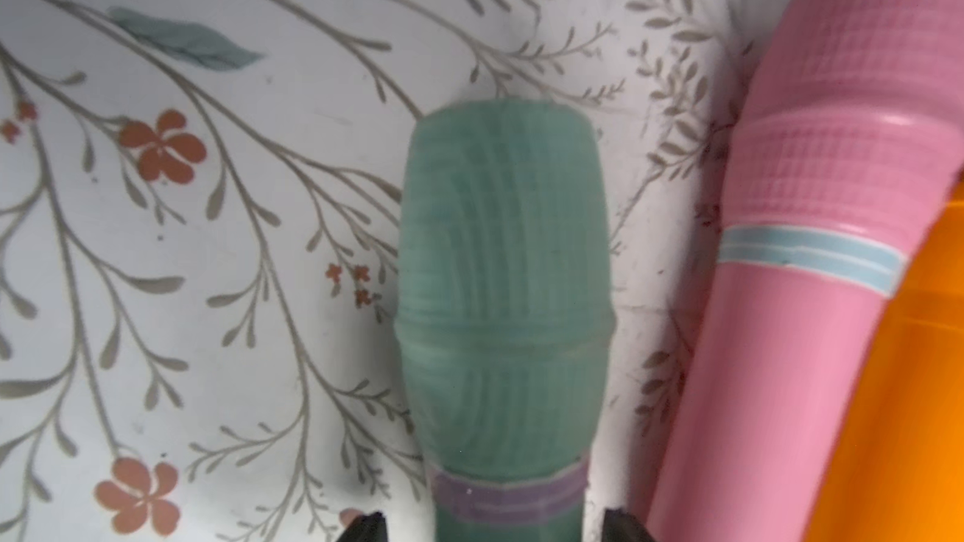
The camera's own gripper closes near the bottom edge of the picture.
Tell me whether the jaws would still fall short of the pink microphone at (852, 137) once pushed 2 cm along their axis.
=> Yes
In the picture from the camera on the wrist, what's the up/down difference between the pink microphone at (852, 137) and the gripper's direction line in centimetres?
=> 7.8 up
Should you shift left or right to be lined up with the pink microphone at (852, 137)?
=> right
